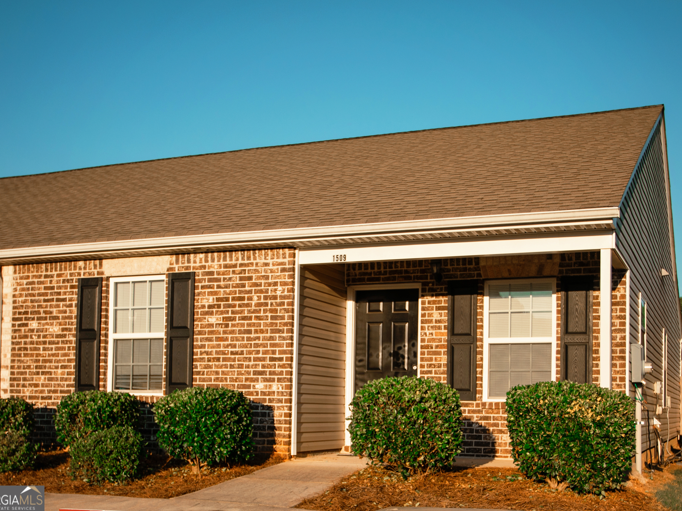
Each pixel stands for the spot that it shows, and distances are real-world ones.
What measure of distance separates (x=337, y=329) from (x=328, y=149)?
4485 millimetres

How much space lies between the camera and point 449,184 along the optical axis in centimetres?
1013

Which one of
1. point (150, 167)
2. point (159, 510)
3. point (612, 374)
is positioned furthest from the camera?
point (150, 167)

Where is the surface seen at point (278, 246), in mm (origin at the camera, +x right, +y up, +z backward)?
(-831, 122, -9826)

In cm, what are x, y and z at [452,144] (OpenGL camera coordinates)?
(189, 188, -1251)

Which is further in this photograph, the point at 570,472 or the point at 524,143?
the point at 524,143

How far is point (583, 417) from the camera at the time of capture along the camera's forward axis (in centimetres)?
712

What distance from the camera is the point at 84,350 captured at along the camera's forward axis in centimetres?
1085

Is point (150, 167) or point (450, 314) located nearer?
point (450, 314)

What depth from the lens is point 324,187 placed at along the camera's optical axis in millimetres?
11216

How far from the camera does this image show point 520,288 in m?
9.65

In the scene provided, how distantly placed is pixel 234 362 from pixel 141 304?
5.82ft

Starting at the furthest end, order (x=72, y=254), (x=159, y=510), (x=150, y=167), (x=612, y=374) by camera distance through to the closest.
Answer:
(x=150, y=167), (x=72, y=254), (x=612, y=374), (x=159, y=510)

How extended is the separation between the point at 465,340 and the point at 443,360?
0.42m

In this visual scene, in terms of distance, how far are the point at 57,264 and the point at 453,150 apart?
6483 mm

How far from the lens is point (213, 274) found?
33.3ft

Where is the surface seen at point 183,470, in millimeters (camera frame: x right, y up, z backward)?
(-1913, -2608, -8958)

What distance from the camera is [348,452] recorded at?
10.3 m

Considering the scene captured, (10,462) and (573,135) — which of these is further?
(573,135)

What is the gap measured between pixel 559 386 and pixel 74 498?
5167 millimetres

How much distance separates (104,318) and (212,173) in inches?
150

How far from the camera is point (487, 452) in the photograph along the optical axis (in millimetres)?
9497

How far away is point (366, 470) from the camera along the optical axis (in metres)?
8.22
